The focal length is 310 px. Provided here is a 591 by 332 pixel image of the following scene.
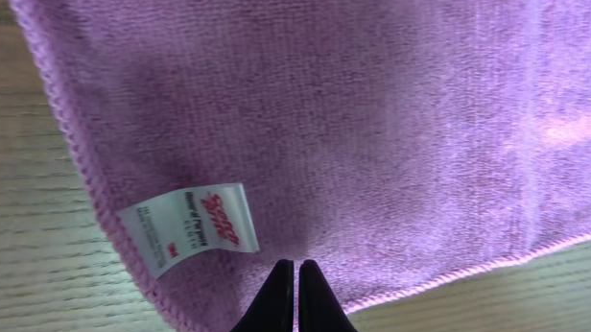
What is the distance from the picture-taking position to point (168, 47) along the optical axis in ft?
0.276

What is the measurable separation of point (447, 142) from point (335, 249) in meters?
0.054

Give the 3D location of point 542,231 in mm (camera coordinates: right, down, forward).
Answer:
(99, 26, 123)

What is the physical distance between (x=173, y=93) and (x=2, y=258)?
2.67 inches

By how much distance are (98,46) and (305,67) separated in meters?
0.056

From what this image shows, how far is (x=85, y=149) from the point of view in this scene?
8.4cm

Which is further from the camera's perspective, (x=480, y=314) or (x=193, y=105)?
(x=480, y=314)

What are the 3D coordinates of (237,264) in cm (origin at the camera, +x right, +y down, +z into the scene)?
(-1.9, 3.3, 10.4)

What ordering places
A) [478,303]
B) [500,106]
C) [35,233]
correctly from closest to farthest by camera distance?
1. [35,233]
2. [500,106]
3. [478,303]

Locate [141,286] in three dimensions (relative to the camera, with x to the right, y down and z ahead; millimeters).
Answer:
(-47, 37, 94)

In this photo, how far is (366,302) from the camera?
0.384ft

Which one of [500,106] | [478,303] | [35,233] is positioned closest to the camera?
[35,233]

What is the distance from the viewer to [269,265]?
106 mm

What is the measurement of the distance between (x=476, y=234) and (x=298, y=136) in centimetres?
8.0

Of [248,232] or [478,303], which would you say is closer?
[248,232]

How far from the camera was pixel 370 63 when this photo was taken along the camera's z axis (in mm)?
97

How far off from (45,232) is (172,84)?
56 mm

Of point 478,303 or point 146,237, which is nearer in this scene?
point 146,237

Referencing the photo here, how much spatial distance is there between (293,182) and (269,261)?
29 mm

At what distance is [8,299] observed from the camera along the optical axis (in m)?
0.091

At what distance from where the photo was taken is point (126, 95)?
0.086 m

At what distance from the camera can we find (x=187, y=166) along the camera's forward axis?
0.094 m

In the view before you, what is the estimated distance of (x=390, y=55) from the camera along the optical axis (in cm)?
9.7
